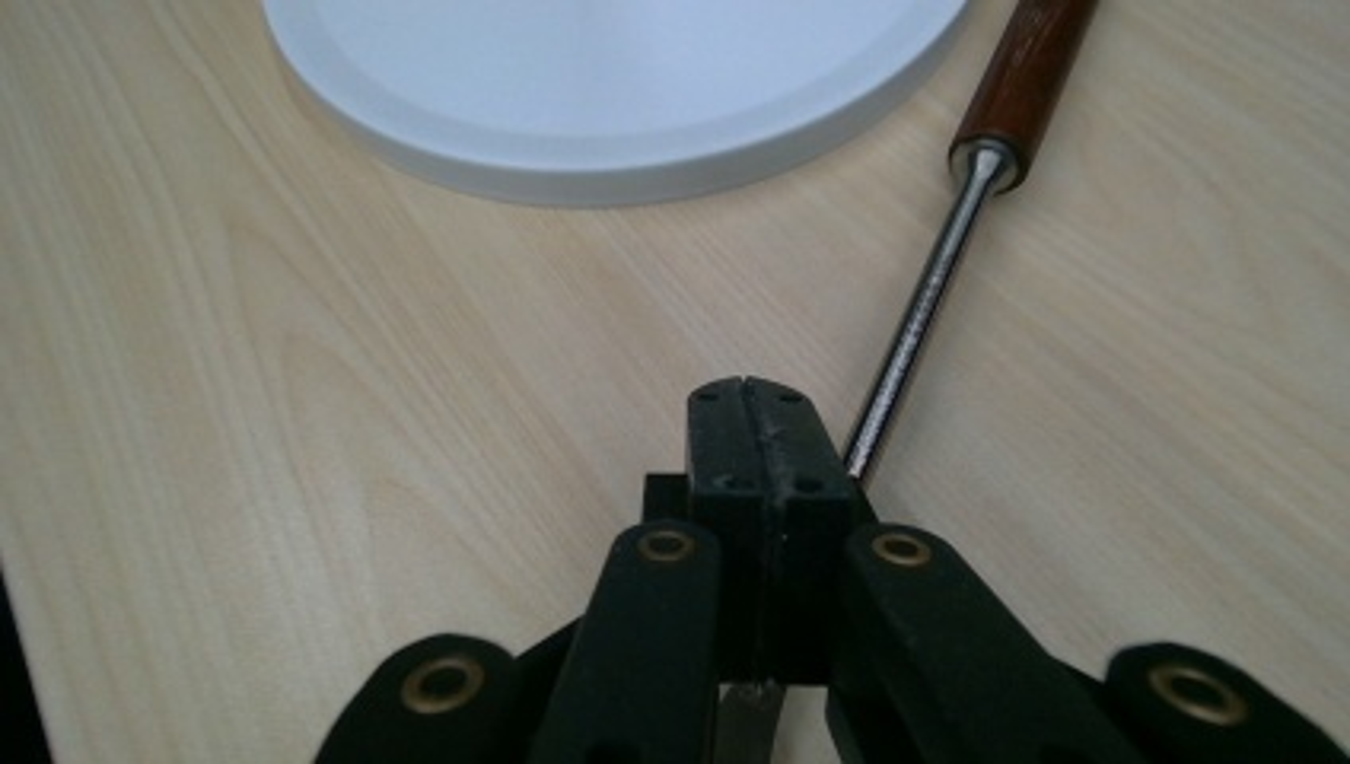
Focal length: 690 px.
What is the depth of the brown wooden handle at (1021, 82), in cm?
15.1
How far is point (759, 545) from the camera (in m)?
0.08
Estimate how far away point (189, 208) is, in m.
0.17
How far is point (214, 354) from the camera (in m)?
0.16
